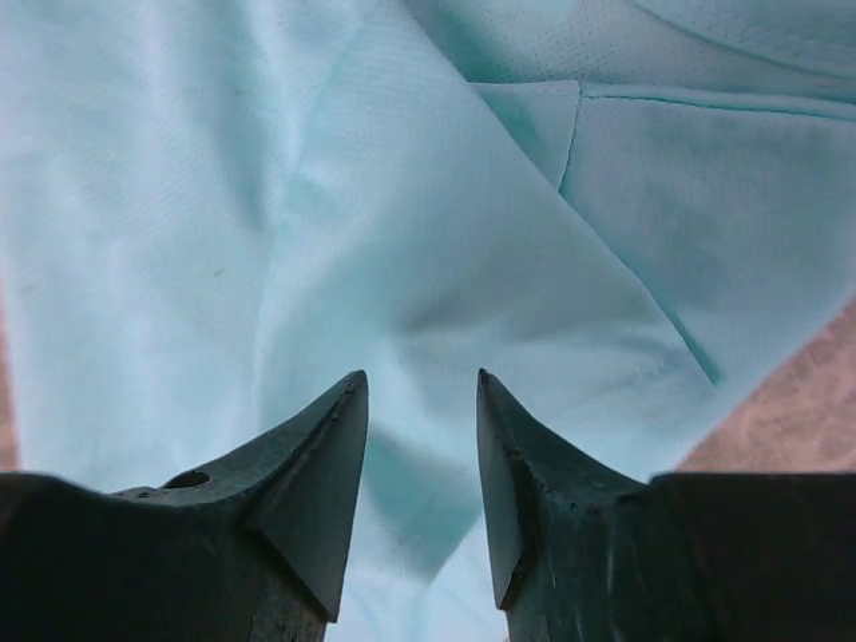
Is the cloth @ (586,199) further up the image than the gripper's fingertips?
yes
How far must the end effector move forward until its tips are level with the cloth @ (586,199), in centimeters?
3.3
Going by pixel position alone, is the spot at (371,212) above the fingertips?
yes
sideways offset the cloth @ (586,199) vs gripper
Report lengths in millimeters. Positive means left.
-44
